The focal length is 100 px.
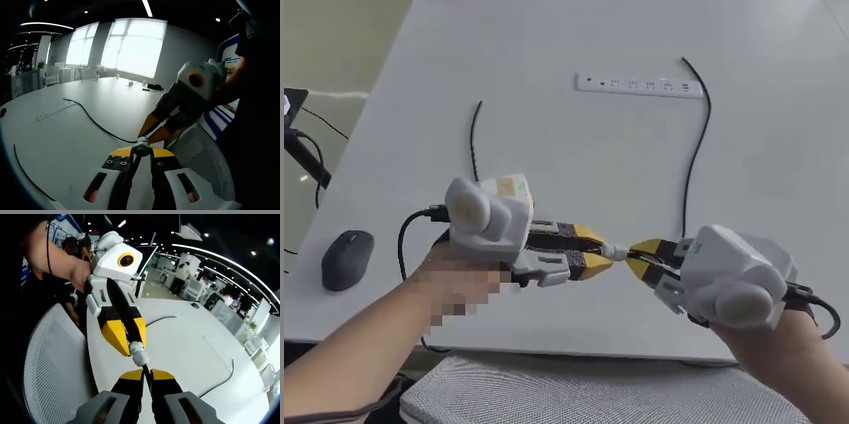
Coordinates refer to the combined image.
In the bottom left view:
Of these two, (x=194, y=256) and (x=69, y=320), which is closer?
(x=69, y=320)

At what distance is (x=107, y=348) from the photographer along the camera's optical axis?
0.303m

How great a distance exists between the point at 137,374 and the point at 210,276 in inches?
154.16

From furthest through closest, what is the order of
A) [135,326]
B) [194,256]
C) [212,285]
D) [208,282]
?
1. [194,256]
2. [212,285]
3. [208,282]
4. [135,326]

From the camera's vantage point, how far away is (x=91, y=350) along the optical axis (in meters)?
0.279

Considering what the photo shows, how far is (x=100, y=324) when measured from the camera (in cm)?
11.4

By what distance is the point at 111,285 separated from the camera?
0.511 ft

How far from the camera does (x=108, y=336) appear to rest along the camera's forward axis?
0.112 m

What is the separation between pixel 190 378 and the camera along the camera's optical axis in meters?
0.259

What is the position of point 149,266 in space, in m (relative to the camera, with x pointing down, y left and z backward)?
(-3.021, -0.522, -4.840)

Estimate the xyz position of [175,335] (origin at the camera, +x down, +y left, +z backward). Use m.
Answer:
(0.080, -0.171, -0.436)

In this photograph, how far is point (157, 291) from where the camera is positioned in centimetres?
315.0

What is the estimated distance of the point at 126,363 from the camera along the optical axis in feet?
0.901

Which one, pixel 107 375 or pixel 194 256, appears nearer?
pixel 107 375

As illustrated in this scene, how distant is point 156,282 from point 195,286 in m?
2.084

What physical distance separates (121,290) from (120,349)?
9.8cm

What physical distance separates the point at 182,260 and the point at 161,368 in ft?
18.559

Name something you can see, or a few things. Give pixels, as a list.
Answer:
- cable (146,370)
